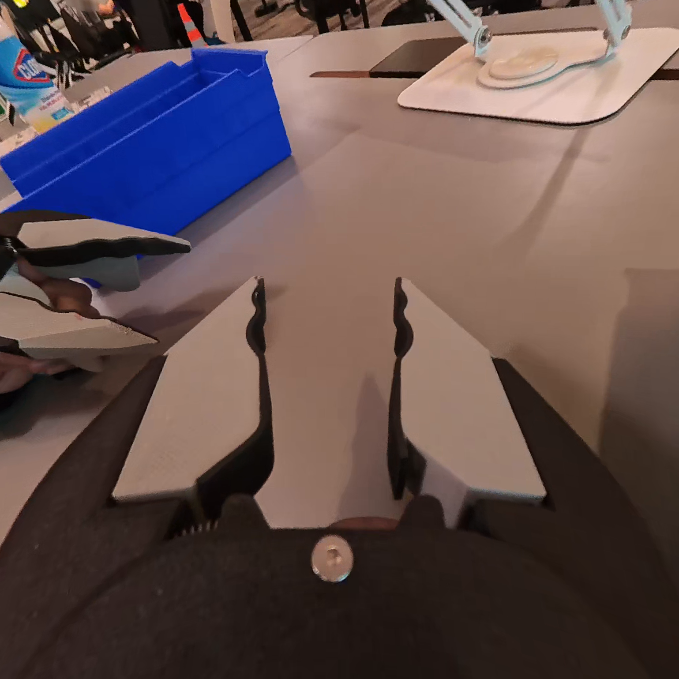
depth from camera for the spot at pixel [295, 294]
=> The depth is 270mm.
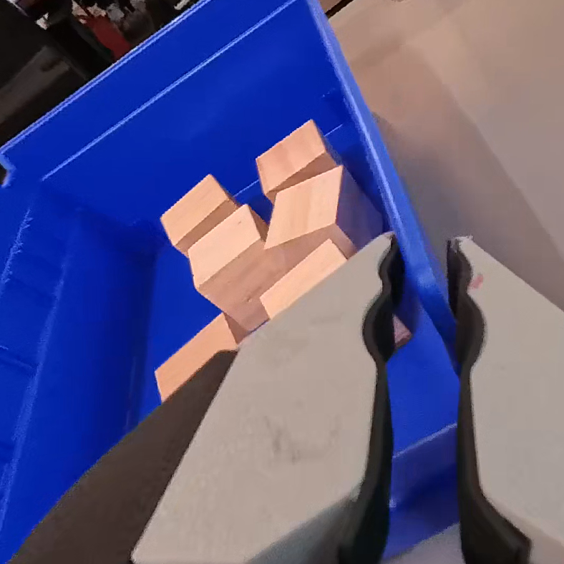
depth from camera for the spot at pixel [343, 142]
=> The depth is 359mm.
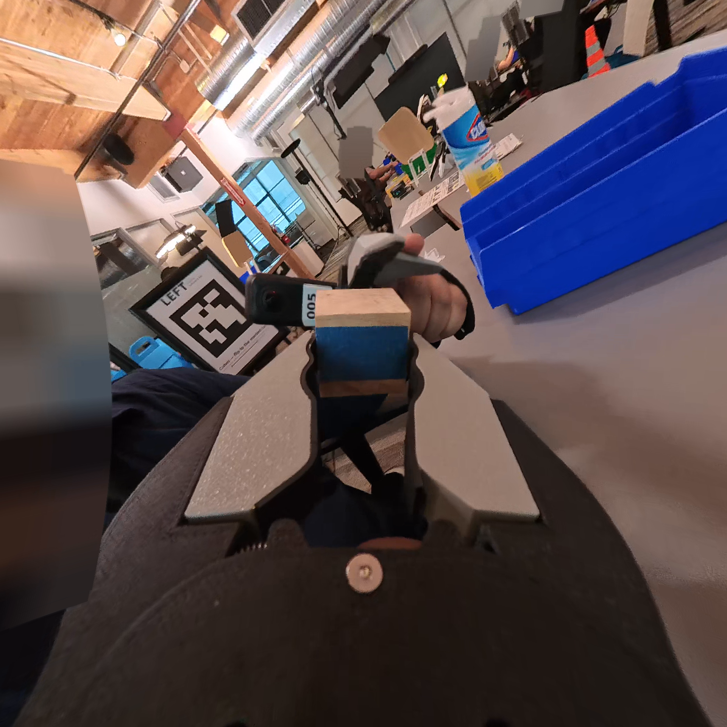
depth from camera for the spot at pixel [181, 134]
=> The depth is 4154mm.
